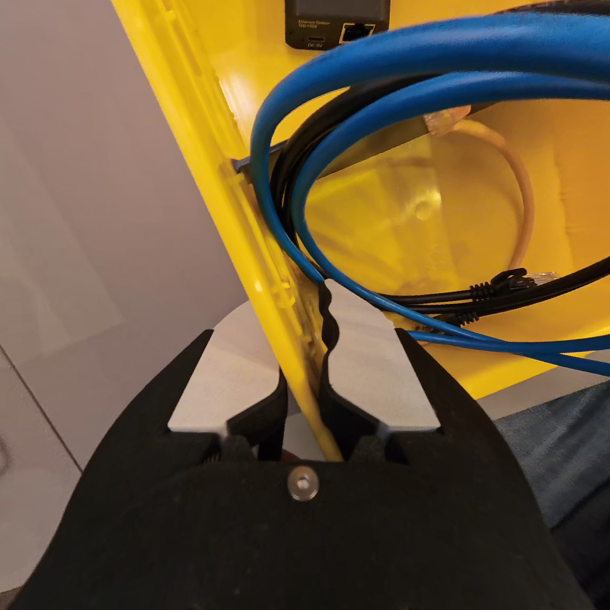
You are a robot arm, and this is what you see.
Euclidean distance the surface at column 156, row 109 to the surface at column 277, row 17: 82 millimetres
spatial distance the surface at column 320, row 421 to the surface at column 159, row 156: 168 millimetres
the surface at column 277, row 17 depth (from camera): 137 millimetres
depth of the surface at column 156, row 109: 145 millimetres
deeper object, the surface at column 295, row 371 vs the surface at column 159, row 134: the surface at column 159, row 134
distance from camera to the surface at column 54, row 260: 157 millimetres
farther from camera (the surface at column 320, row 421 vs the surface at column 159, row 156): the surface at column 159, row 156
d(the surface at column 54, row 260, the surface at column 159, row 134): 101 millimetres
